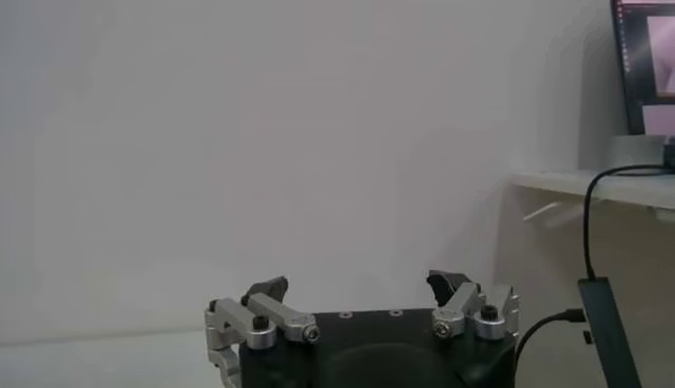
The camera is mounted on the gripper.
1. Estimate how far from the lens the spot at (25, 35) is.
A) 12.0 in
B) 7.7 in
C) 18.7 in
C)
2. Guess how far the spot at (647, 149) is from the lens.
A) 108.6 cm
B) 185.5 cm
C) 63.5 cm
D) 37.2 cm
D)
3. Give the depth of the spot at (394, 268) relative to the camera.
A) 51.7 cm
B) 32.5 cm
A)
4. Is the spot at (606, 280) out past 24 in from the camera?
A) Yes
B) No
B)
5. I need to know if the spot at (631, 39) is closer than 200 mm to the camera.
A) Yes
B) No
B)
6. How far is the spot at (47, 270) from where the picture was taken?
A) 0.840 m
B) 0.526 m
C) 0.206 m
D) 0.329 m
B)
